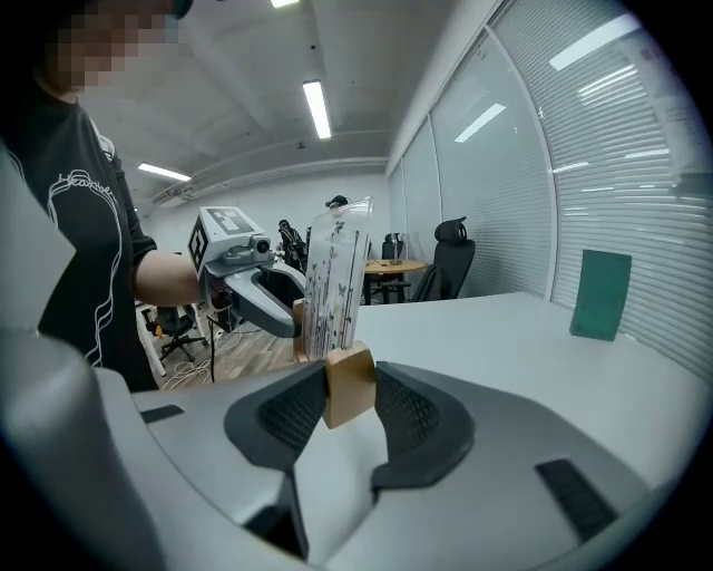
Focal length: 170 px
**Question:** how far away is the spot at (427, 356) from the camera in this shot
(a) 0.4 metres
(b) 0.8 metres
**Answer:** (a)

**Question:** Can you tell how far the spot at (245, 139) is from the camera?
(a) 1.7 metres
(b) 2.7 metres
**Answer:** (b)

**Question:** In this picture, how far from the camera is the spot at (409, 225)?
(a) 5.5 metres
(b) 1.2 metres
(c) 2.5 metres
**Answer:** (c)

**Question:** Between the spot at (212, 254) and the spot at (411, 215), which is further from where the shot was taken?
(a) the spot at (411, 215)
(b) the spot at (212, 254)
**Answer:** (a)

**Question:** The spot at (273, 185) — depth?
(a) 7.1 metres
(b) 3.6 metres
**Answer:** (b)

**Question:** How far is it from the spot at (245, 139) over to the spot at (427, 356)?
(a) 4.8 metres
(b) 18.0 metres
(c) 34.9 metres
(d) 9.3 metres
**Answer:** (a)

